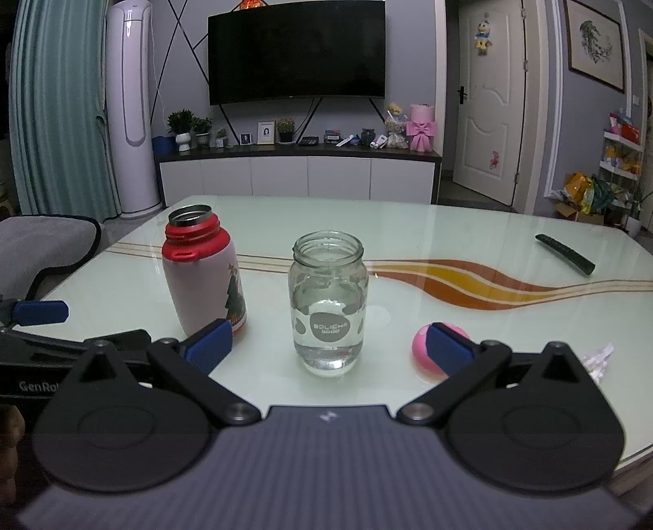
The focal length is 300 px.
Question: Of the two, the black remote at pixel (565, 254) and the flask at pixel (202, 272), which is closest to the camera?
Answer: The flask is closest.

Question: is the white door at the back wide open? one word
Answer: No

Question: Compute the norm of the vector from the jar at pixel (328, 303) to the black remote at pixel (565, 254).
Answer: My estimate is 49.9 centimetres.

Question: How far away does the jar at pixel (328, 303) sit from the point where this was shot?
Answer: 23.0 centimetres or so.

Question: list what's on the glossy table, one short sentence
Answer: There's a white bottle with a red lid, a clear glass jar, a pink round object, a black remote and a crumpled white wrapper or tissue.

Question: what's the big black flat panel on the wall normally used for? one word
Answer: Watching

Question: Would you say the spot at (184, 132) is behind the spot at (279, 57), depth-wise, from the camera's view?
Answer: yes

